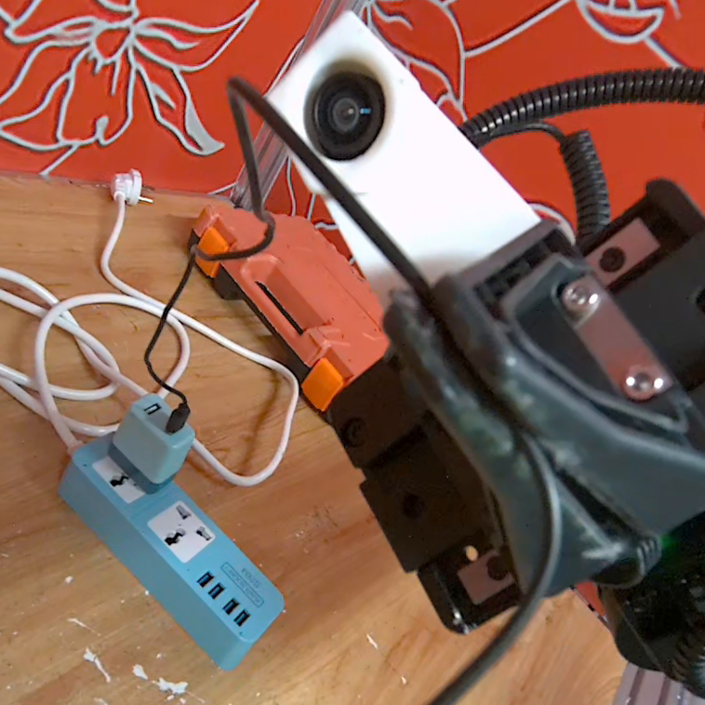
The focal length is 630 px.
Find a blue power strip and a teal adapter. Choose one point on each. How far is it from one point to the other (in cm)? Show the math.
Blue power strip: pixel (171, 540), depth ≈ 38.8 cm
Teal adapter: pixel (152, 438), depth ≈ 37.6 cm
Difference across the image ≈ 6.0 cm
Depth difference = 38.8 - 37.6 = 1.2 cm
Straight-line distance = √(difference across the image² + depth difference²) = √(6.0² + 1.2²) = 6.1 cm
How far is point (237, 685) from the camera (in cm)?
38.3
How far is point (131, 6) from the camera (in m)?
0.616
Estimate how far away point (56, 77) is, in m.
0.610
